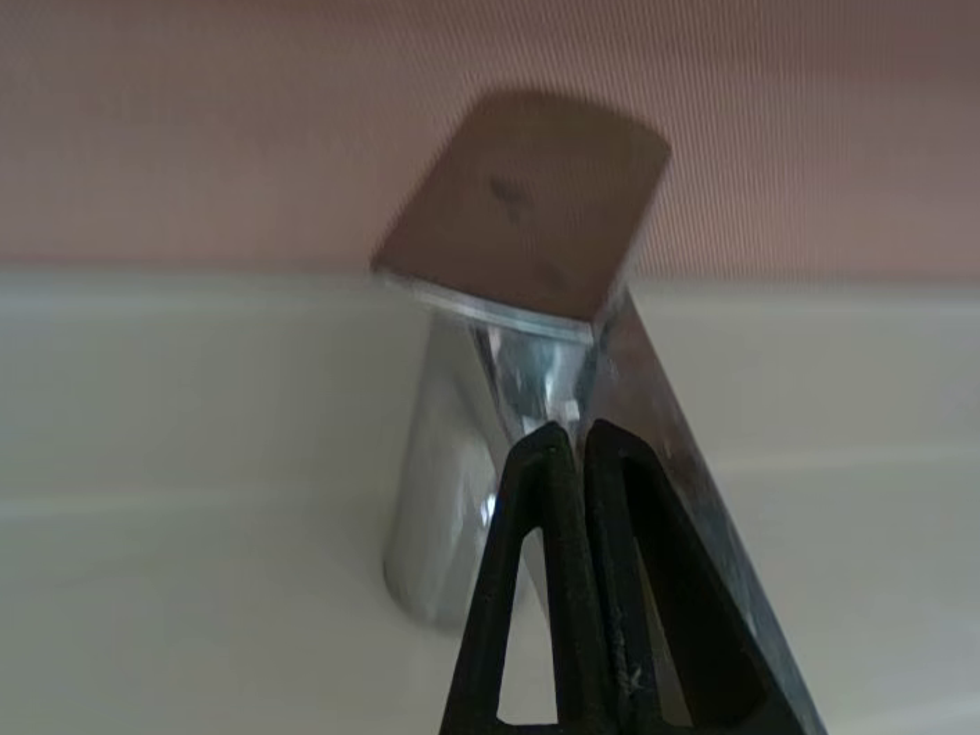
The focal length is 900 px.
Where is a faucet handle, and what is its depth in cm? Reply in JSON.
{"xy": [512, 236], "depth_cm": 14.7}
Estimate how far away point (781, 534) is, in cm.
35.4
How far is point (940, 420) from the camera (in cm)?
37.7
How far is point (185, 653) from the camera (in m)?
0.278
